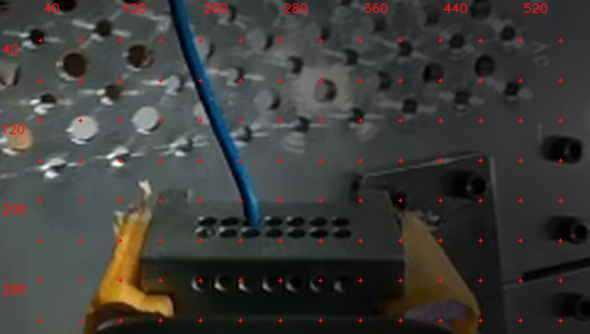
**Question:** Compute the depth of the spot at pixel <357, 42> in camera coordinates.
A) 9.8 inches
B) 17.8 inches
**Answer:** A

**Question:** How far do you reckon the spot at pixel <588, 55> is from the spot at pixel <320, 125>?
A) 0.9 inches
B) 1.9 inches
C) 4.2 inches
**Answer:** C

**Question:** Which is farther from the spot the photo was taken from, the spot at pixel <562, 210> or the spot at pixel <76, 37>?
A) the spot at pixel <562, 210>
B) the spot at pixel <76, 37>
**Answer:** A

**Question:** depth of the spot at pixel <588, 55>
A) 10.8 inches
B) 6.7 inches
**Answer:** A

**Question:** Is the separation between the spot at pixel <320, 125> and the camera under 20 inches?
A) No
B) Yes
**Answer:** B

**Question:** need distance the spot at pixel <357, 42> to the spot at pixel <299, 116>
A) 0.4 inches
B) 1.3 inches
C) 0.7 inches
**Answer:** B

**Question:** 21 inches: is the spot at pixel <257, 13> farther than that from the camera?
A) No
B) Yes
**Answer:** A

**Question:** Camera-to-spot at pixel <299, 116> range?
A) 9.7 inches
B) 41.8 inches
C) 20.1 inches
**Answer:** A

